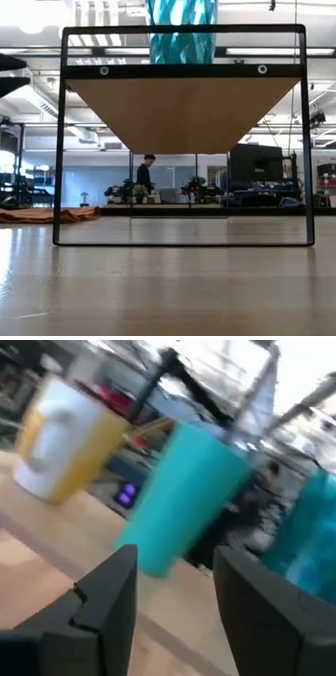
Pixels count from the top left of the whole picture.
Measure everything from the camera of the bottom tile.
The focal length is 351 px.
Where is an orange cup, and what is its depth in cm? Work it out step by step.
Location: (62, 437)
Edges: (34, 496), (90, 396)
Span in pixels = √((90 - 34)² + (496 - 396)²) = 115 px
Actual span ≈ 10.5 cm
Distance = focal length · actual span / span in pixels = 351 · 10.5 / 115 = 32.0 cm
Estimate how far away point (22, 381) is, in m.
3.546
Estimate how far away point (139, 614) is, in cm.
25.0
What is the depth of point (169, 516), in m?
0.302
